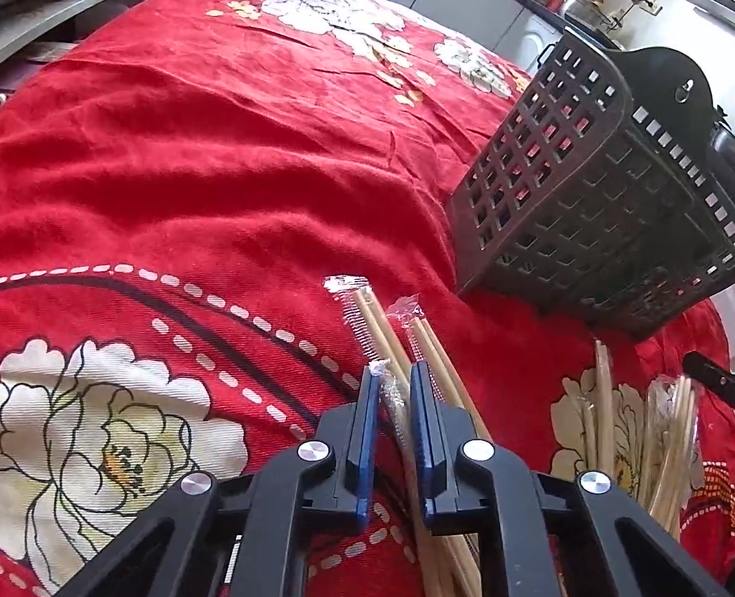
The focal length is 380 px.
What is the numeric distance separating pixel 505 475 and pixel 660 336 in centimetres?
27.0

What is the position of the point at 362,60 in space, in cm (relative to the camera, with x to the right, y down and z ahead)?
(-0.7, -20.0, 27.3)

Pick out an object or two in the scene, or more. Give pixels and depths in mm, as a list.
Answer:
- red flowered cloth (157,158): 138 mm

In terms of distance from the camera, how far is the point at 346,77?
24.2cm

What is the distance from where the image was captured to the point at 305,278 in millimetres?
143

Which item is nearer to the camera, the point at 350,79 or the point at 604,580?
the point at 604,580

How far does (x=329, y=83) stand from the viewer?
227 mm

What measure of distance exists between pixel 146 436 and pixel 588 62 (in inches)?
8.07

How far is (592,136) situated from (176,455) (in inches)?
6.73

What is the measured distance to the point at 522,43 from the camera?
3.726 ft

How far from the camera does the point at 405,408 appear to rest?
0.115m

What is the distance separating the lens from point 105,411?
3.46 inches

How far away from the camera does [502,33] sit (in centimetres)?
124.2

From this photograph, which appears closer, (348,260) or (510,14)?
(348,260)

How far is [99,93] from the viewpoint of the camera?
0.139m

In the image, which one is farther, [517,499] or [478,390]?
[478,390]

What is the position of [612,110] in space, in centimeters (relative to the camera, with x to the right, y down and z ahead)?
(8.4, -6.5, 9.9)

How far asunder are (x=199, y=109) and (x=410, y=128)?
0.438 feet
